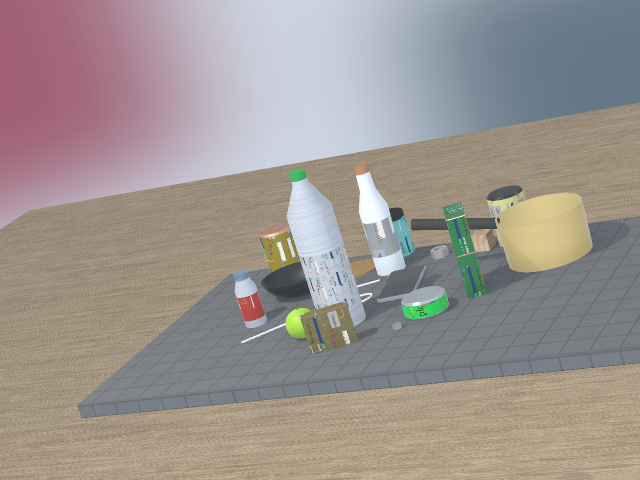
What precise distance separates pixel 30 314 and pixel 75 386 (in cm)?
121.7

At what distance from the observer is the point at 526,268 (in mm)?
3191

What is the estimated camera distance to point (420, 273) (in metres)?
3.350

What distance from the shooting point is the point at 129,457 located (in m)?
5.484

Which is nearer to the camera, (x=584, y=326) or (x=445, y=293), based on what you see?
(x=584, y=326)

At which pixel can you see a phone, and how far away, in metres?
(401, 283), 3.326 metres

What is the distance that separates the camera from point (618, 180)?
6780 millimetres

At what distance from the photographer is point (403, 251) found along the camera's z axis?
3.491 m

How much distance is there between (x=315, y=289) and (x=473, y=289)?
0.973ft

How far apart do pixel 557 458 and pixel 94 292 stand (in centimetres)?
340.7

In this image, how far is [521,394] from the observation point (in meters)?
5.028

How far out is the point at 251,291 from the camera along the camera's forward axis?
10.976ft

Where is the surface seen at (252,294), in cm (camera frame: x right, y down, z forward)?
(-13.4, 10.8, 334.7)

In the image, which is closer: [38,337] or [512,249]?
[512,249]

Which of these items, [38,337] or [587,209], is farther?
[38,337]

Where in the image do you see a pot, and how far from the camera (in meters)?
[538, 238], 3.154 meters

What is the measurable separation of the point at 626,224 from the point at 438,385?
2069mm

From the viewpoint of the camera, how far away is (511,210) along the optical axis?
3.293m

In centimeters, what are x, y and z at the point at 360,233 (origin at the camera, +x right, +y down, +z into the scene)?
(17.2, -2.8, 715.2)
